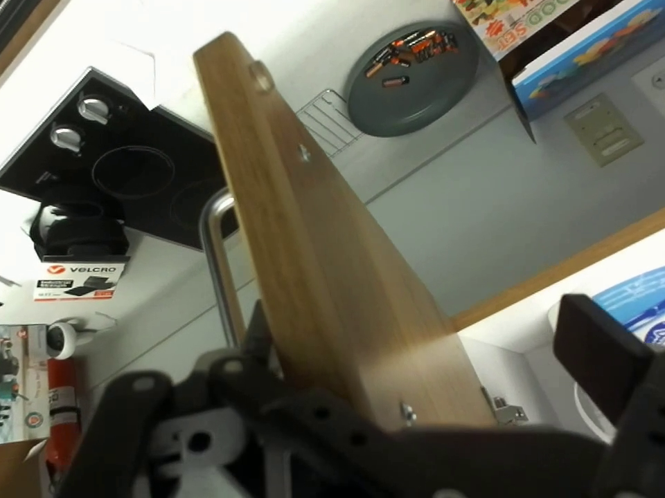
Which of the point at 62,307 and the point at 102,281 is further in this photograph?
the point at 62,307

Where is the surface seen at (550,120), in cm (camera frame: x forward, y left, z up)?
(93.0, -39.2, 23.3)

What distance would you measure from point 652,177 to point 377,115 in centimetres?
46.9

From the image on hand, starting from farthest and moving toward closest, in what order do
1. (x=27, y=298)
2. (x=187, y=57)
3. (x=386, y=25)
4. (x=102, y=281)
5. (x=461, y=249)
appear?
1. (x=27, y=298)
2. (x=102, y=281)
3. (x=461, y=249)
4. (x=386, y=25)
5. (x=187, y=57)

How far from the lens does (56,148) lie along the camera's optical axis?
81.7 cm

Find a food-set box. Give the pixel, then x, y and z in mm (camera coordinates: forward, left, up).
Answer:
[606,48], at (770, -407, 299)

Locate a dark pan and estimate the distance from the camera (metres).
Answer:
(415, 77), 0.947 metres

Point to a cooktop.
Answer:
[134,159]

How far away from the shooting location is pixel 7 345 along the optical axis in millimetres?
1171

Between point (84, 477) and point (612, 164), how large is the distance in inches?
36.30

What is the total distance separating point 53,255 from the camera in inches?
37.55

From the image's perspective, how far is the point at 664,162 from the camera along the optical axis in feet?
2.611

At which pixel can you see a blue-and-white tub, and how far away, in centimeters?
(654, 303), 50.7 centimeters

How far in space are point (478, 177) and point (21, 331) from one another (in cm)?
110.3

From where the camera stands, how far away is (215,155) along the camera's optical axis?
945 mm

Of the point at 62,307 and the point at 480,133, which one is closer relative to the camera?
the point at 480,133

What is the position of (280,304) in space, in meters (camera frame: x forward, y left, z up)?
(0.138, 0.014, -0.015)

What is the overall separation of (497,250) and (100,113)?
710 millimetres

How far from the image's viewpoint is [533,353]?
74.5 centimetres

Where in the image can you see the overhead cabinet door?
(356,277)

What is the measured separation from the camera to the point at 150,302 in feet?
4.470

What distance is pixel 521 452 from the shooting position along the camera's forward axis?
0.091 m
